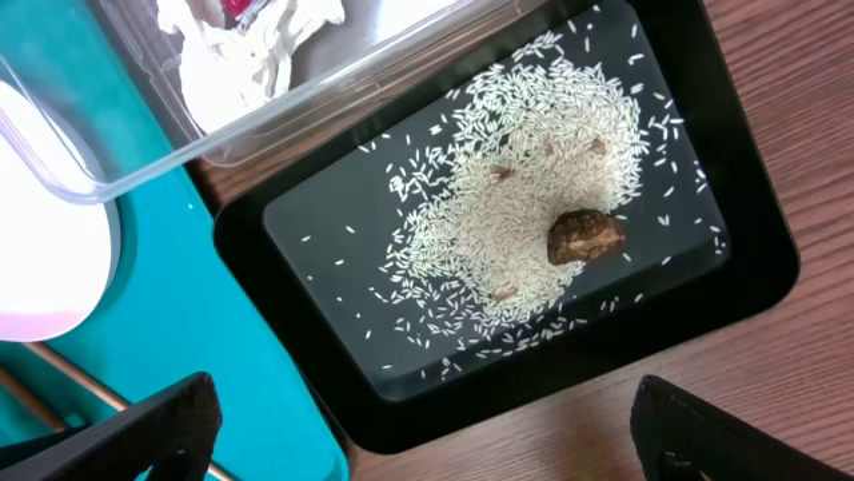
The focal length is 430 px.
Query: From the jaws, how far left or right is the black tray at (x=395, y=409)? Reply in plain English.
Result: The lateral shift required before the jaws line up with the black tray is 0.021m left.
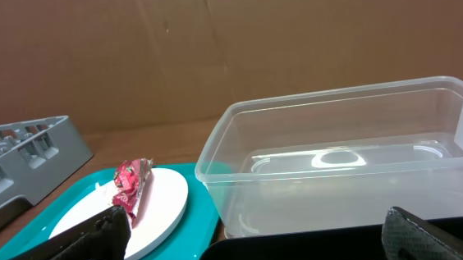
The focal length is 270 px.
Query: From the jaws, how far left or right is the tray at (x=176, y=255)? Reply in plain English.
Result: The lateral shift required before the jaws line up with the tray at (x=176, y=255) is 0.093m left.
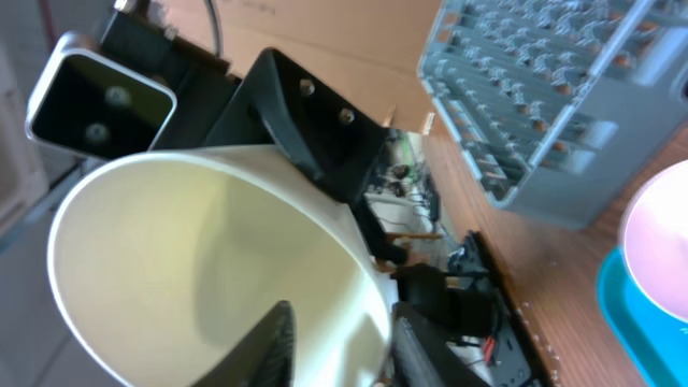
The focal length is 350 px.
Query: From the jaws, how far left or right is the pale pink bowl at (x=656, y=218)? Reply in plain English.
Result: The lateral shift required before the jaws line up with the pale pink bowl is 0.259m right.
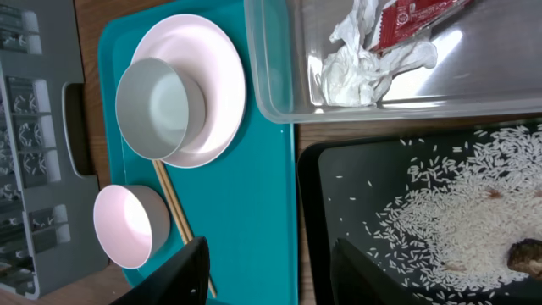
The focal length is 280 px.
Query: From the jaws, how far left or right is the tray at (x=235, y=193)? Reply in plain English.
Result: The lateral shift required before the jaws line up with the tray at (x=235, y=193) is 0.043m left.
